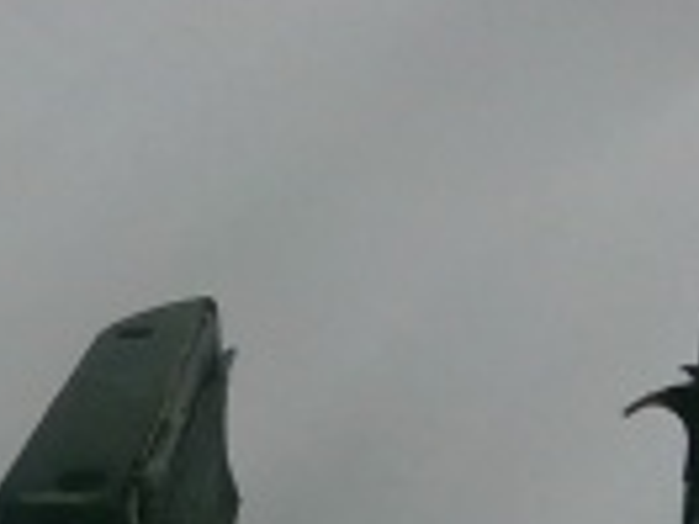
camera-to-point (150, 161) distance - 0.225 metres
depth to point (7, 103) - 0.228 metres
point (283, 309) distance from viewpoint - 0.213 metres
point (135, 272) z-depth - 0.213 metres
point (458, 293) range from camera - 0.218 metres
